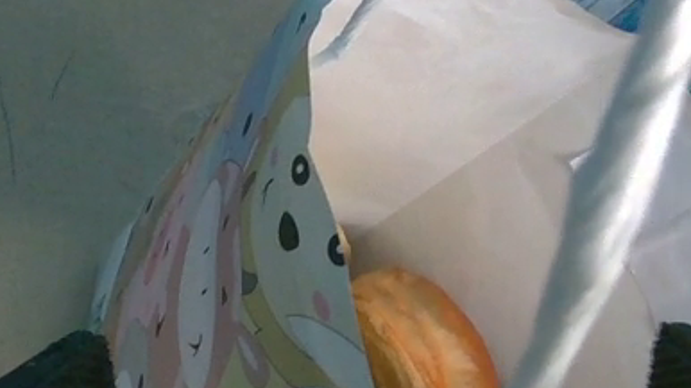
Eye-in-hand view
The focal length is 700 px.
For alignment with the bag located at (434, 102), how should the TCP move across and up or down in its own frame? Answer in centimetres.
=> right 2.0 centimetres / down 3.7 centimetres
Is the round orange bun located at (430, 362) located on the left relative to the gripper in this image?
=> no
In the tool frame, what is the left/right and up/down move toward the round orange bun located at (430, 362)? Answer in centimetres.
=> right 1.8 centimetres / down 11.7 centimetres
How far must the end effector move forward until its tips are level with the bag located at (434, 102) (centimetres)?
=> ~16.1 centimetres
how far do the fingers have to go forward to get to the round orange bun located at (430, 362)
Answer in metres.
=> ~0.114 metres
